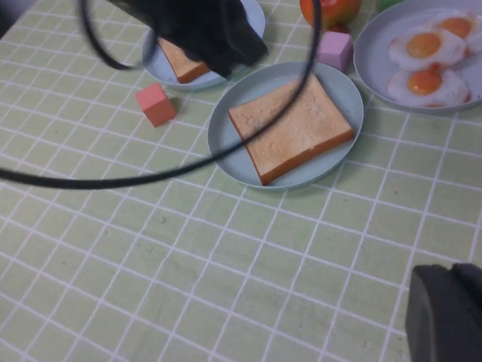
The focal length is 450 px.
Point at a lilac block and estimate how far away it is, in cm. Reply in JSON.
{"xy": [335, 48], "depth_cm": 56.1}
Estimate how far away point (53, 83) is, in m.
0.721
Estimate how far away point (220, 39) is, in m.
0.320
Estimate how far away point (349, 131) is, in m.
0.501
